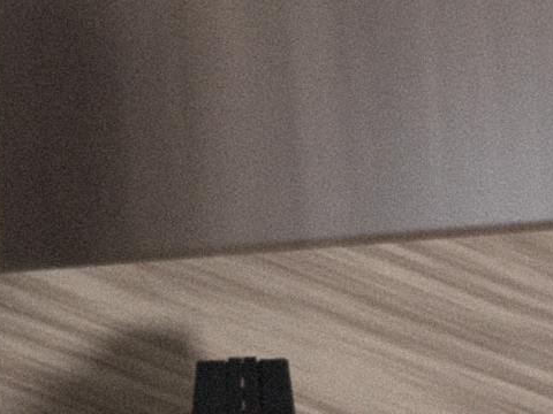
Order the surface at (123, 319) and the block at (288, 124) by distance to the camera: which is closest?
the block at (288, 124)
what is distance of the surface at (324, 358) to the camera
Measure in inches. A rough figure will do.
about 5 in
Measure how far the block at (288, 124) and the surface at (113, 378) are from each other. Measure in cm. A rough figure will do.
about 8 cm
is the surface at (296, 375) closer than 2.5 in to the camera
no
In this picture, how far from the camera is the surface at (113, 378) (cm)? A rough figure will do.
about 11 cm
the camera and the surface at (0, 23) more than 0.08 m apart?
no
